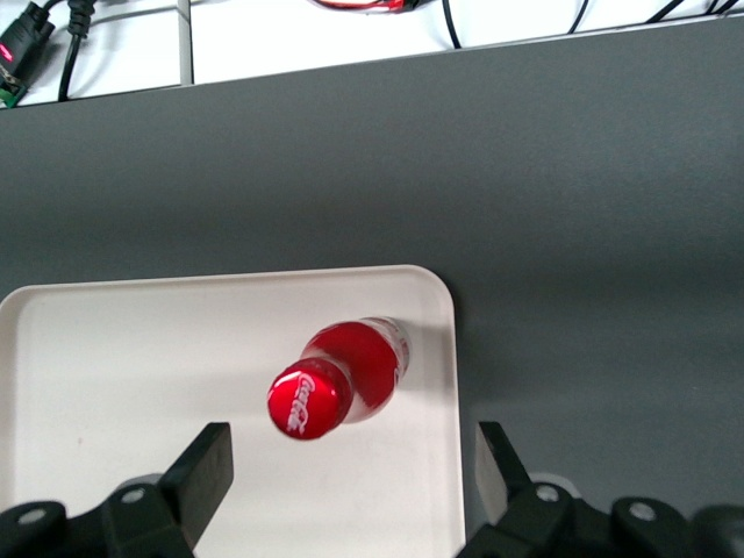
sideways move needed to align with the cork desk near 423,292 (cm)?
I don't see the cork desk anywhere in the frame.
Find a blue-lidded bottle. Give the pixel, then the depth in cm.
I can't find the blue-lidded bottle in this picture.
